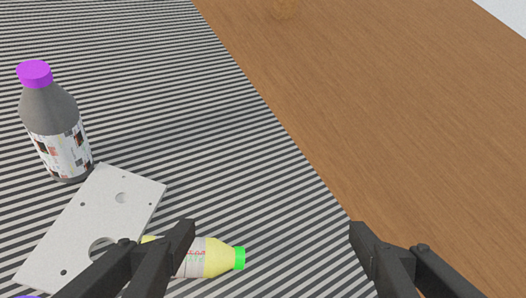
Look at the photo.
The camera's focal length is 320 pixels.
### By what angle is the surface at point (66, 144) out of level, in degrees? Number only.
90

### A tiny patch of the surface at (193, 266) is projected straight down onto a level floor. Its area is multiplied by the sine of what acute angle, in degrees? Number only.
46

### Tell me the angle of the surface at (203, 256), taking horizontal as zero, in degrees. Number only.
14

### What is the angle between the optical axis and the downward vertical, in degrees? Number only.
39

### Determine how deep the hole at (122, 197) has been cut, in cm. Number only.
0.5

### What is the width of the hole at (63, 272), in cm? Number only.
0.7

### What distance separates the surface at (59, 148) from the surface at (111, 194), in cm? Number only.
9.3

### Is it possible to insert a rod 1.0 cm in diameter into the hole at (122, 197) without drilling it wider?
Yep

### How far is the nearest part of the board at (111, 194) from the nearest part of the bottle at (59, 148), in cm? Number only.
0.7

